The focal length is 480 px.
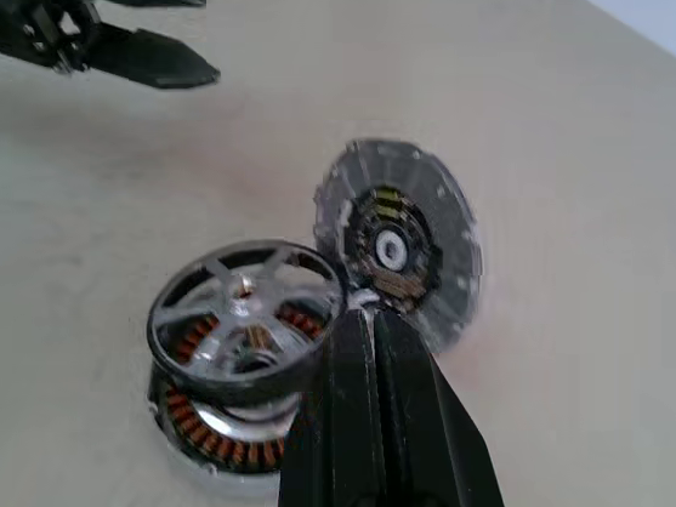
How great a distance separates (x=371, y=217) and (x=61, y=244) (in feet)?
0.587

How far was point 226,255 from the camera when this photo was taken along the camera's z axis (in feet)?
0.702

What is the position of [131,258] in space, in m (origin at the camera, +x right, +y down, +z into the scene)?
(-0.114, 0.003, 0.261)

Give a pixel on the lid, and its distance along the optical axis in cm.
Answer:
(392, 241), 19.4 cm

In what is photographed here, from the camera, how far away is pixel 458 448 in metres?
0.066

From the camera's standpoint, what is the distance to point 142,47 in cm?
23.6

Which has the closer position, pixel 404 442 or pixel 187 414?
pixel 404 442

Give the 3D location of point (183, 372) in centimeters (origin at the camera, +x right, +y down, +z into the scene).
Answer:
(-5.8, 4.5, 17.9)

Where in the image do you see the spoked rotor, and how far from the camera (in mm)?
(246, 317), 209 mm

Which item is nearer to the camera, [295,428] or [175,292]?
[295,428]

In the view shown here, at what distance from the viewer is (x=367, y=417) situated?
68mm

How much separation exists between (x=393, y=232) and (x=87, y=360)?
0.151 meters

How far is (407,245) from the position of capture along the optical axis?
0.188 meters

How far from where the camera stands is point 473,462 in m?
0.064

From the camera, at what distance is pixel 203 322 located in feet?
0.680

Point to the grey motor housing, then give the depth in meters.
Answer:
[225, 472], 0.175 meters

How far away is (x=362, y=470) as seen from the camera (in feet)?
0.200

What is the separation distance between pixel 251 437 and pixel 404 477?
13.5 centimetres

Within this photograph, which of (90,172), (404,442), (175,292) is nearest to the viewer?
(404,442)
